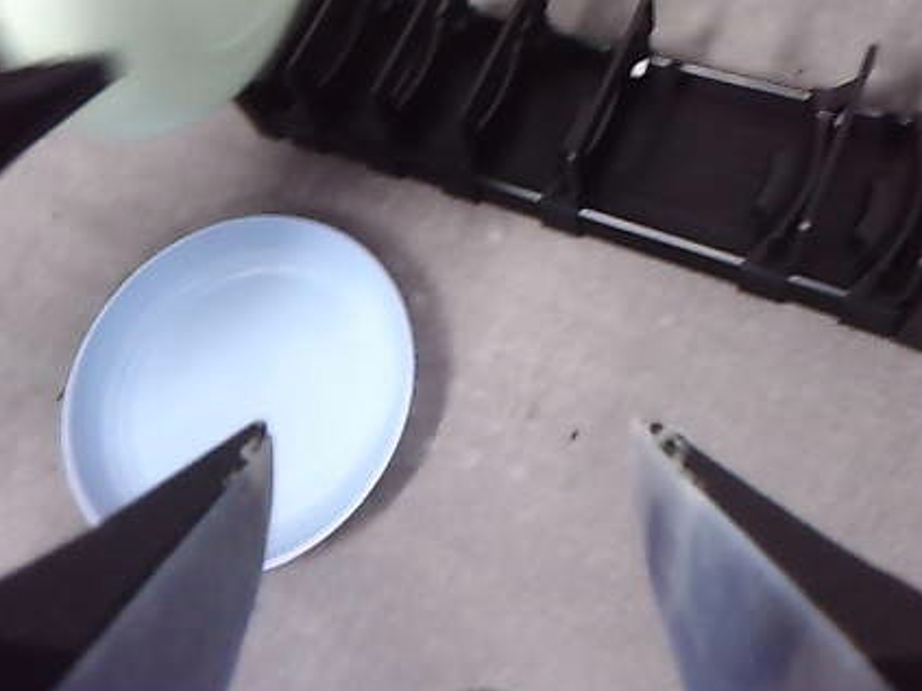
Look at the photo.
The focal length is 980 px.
Which way along the image's horizontal axis does the long black rack seen at (631,153) need to go to meet the blue plate seen at (236,382)? Reply with left or right.

Left

Vertically in the frame, which direction is the long black rack seen at (631,153) from the blue plate seen at (236,382): down or up?

Up

Would advancing the gripper 500 mm along its pointing direction carry the fingertips beyond the point level with the blue plate seen at (236,382)?

Yes

